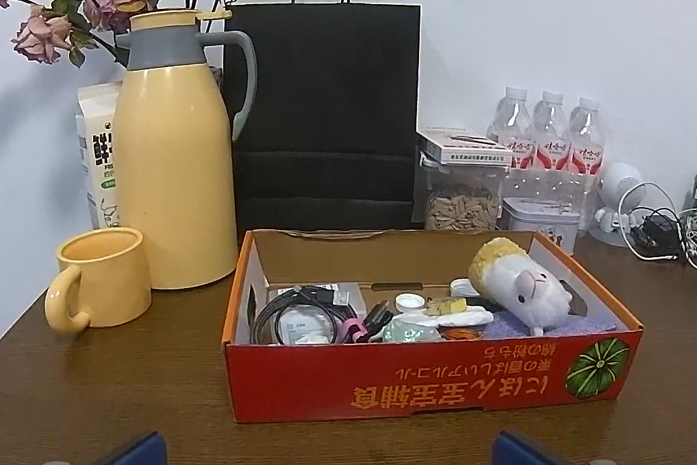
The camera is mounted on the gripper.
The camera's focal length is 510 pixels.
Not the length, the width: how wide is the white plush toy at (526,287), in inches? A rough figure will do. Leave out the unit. 2
